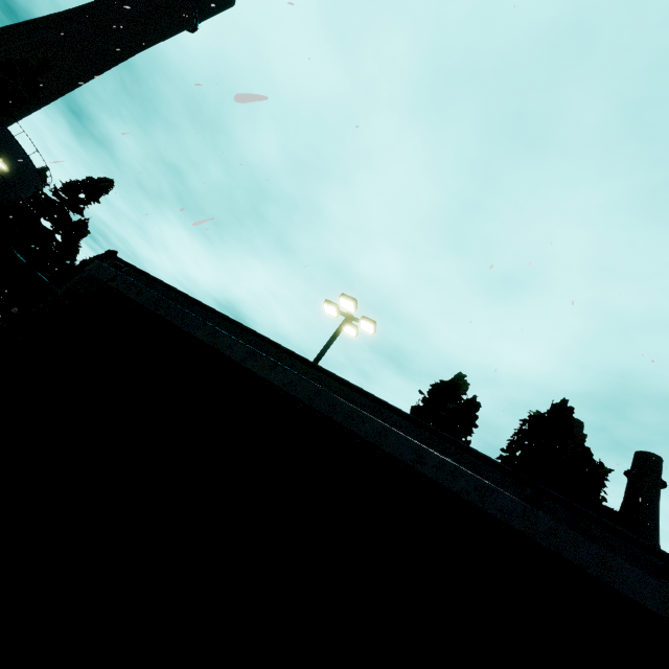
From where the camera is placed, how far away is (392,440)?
149 centimetres

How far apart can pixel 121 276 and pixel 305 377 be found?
5.04ft

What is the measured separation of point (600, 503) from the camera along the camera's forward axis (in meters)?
18.0

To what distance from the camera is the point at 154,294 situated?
2143mm

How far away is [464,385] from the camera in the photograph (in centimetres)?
2347

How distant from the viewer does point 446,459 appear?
143cm

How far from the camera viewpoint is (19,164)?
1318 inches

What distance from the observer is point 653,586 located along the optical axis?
1.14m

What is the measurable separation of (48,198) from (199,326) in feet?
144

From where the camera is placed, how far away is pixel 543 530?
125 cm

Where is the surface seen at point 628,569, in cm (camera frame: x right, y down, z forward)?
(103, 82, 117)

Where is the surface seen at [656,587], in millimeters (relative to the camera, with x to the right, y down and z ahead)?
(1092, 858, 1133)

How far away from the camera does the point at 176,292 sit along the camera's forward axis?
7.18 ft

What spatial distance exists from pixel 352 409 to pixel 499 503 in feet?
2.28

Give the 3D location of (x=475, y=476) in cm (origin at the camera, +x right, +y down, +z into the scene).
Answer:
(58, 58, 138)
